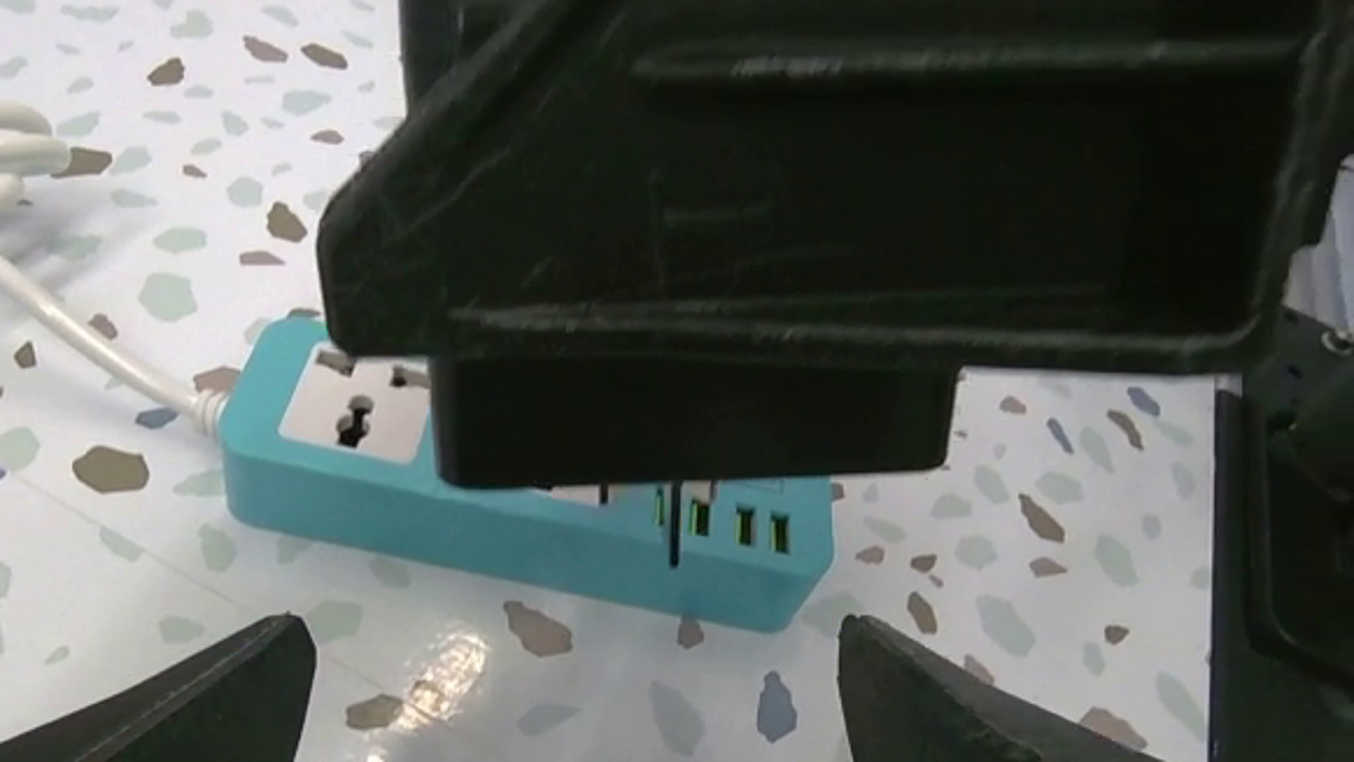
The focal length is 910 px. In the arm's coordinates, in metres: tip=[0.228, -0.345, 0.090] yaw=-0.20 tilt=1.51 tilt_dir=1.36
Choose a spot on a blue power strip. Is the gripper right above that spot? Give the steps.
Blue power strip: at (756, 548)
Going straight down, the gripper lands at: (572, 637)
Error right in the picture ≈ 0.054 m
Error up in the picture ≈ 0.059 m
Picture right, in the arm's axes = (cos(yaw), sin(yaw)) = (cos(-0.20), sin(-0.20)) = (0.980, -0.199)
Picture up, in the arm's axes = (-sin(yaw), cos(yaw)) = (0.199, 0.980)
Move = error right * picture right + error up * picture up = 0.054 * (0.980, -0.199) + 0.059 * (0.199, 0.980) = (0.065, 0.047) m
New position = tip + move = (0.228, -0.345) + (0.065, 0.047) = (0.293, -0.298) m
Distance to move = sqrt(0.065^2 + 0.047^2) = 0.080 m
Lined up (within 0.02 m)? 0.080 >= 0.02, so no
